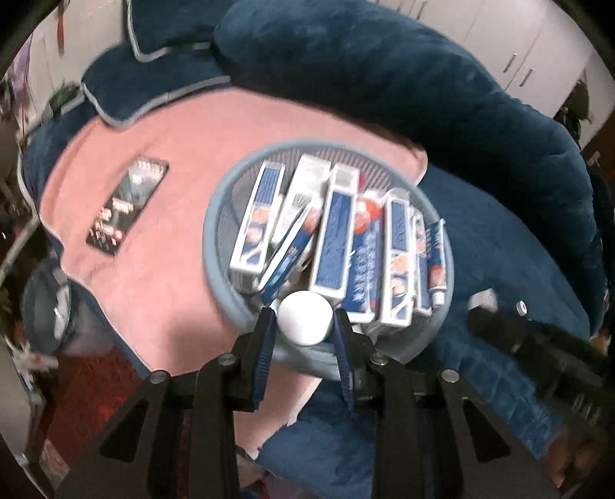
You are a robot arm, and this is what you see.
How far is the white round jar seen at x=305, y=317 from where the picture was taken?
11.1 cm
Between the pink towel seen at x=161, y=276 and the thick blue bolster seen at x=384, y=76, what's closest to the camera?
the pink towel
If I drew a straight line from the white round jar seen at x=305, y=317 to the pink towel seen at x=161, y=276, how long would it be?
19.2 cm
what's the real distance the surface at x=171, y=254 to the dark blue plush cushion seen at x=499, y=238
58.6 cm
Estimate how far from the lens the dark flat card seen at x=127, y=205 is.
24.1 cm
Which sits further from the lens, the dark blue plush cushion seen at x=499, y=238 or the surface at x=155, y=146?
the dark blue plush cushion seen at x=499, y=238
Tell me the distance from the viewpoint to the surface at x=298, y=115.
41.7 cm
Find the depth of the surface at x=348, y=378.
7.3 cm
